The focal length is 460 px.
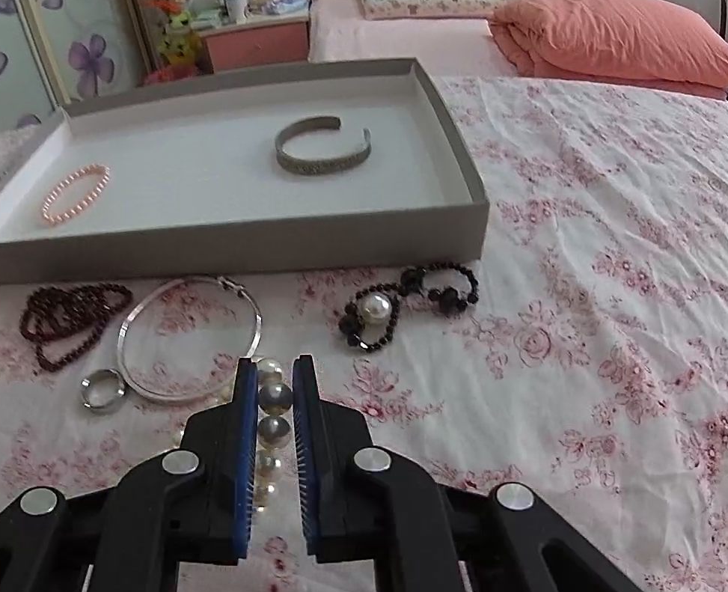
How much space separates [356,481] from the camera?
79 mm

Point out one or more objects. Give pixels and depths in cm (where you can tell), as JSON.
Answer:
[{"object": "tray", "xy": [215, 245], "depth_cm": 20.4}, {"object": "pearl strand", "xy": [272, 426]}, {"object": "dark red beads", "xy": [72, 313], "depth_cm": 20.0}, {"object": "bedspread", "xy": [612, 332], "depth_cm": 18.8}]

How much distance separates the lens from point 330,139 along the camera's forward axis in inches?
12.08

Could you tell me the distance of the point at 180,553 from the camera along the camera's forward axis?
6.4cm

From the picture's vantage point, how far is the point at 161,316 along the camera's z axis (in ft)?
0.672

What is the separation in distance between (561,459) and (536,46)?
1.155 m

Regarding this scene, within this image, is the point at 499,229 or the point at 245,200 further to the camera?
the point at 245,200

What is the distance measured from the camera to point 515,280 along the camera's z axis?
214 millimetres

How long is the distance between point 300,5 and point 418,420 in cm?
197.4

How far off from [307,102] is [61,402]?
0.939 ft

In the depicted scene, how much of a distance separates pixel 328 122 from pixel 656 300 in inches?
9.59

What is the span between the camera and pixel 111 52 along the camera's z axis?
157.5 centimetres

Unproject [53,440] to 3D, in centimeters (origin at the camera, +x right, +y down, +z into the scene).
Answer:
(-12.7, 6.5, 15.6)

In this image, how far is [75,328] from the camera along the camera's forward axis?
0.196 metres

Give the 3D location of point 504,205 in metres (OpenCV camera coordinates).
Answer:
(0.082, -0.050, 0.253)

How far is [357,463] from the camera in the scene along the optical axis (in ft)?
0.263

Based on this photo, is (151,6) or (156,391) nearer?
(156,391)

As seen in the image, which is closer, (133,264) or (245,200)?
(133,264)
